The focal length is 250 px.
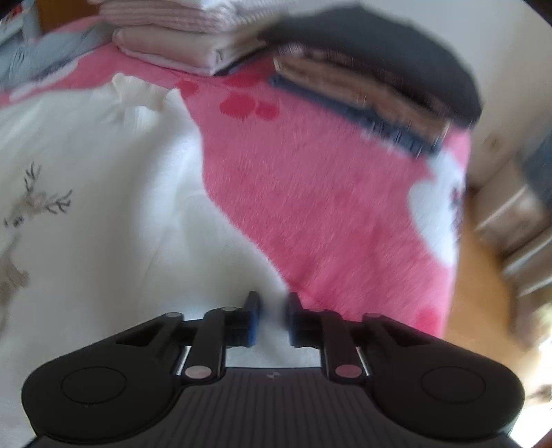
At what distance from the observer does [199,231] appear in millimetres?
149

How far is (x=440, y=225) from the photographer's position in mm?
218

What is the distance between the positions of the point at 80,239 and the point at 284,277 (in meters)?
0.15

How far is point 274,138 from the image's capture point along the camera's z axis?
242 millimetres

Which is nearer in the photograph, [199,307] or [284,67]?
[199,307]

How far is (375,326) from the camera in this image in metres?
0.08

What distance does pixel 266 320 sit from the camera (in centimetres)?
12.9

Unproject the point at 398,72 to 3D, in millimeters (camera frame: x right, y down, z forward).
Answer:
(131, -172, 206)

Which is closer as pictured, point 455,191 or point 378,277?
point 378,277

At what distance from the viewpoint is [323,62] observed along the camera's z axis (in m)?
0.24

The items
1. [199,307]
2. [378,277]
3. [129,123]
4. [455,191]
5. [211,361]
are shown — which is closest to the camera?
[211,361]

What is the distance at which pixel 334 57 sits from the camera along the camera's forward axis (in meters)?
0.23

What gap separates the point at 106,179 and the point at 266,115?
0.576ft

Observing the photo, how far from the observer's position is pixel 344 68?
239 millimetres

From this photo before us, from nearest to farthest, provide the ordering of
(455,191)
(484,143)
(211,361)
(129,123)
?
(211,361) < (129,123) < (455,191) < (484,143)

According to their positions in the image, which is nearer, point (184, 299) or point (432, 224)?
point (184, 299)

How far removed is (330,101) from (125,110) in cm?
24.1

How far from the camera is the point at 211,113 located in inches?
9.99

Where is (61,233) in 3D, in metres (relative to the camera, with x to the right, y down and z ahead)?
(-0.162, -0.003, 0.147)

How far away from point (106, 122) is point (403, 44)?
1.121 ft

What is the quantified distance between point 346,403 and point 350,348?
0.02m

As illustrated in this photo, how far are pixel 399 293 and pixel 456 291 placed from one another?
86.3 centimetres

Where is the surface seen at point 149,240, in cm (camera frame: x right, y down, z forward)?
(-7.9, 0.3, 15.0)
